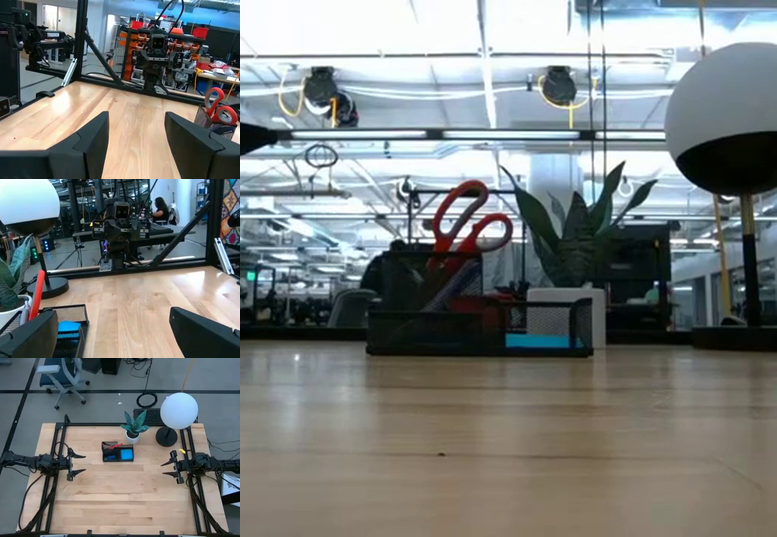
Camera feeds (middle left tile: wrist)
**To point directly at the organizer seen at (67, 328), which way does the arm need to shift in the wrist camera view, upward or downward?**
Down from the camera's view.

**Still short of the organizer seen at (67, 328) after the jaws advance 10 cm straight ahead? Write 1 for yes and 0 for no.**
1

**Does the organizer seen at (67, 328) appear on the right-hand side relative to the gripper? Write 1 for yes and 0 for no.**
0

